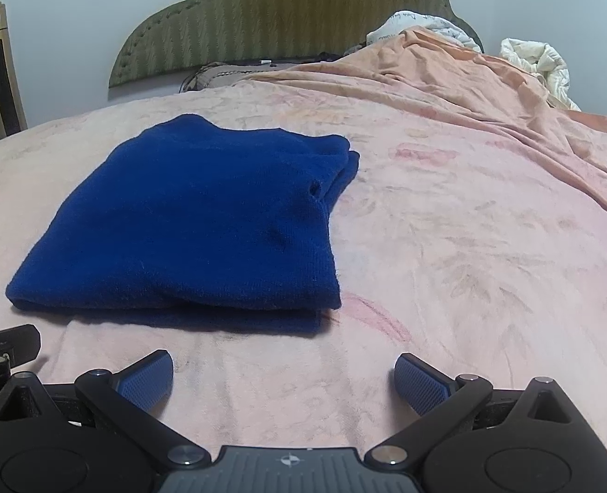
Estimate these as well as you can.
(1) Give me the depth of the spot at pixel (x=122, y=173). (in cm) Leave out the unit.
Solution: 25.2
(2) How much distance separates the camera from the spot at pixel (x=199, y=255), in cm? Leave out the unit.
Solution: 17.6
(3) How distant is the spot at pixel (x=126, y=263) from the spot at pixel (x=266, y=176), in cm? Leave out the unit.
Solution: 10.4
(4) Range to the spot at pixel (x=80, y=386), in cm? Leave out the unit.
Solution: 7.2
(5) Are the camera and the spot at pixel (x=475, y=53) more than 200 centimeters apart? Return a boolean.
Solution: False
(6) What's the camera depth reading for the spot at pixel (x=126, y=263), in cm? Leave out the unit.
Solution: 16.8
(7) Work out how far the spot at pixel (x=266, y=176) is from the camera's viewpoint. (in cm) Leave out the unit.
Solution: 22.4
(8) Tell me the distance from the camera to the spot at pixel (x=541, y=279). (in cm) Leave out the unit.
Solution: 19.6
